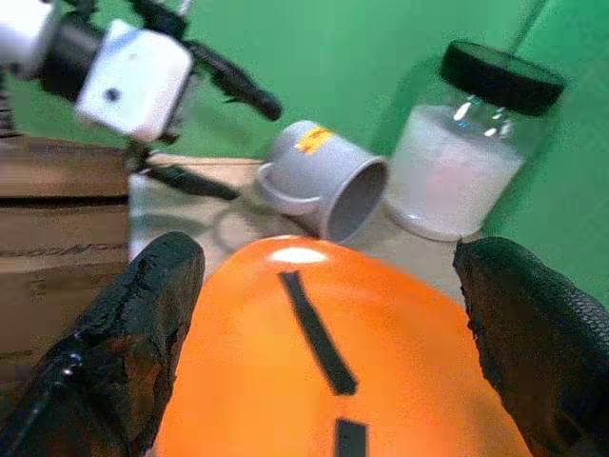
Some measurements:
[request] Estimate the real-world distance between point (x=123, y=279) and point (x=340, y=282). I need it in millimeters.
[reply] 223 millimeters.
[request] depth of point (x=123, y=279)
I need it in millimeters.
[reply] 72 millimeters.
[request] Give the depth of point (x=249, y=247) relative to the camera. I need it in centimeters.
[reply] 26.5 centimeters.
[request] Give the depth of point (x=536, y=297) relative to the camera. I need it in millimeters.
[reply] 70 millimeters.
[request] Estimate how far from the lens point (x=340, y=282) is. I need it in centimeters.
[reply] 28.4 centimeters.
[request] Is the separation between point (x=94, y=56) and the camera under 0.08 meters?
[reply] No.
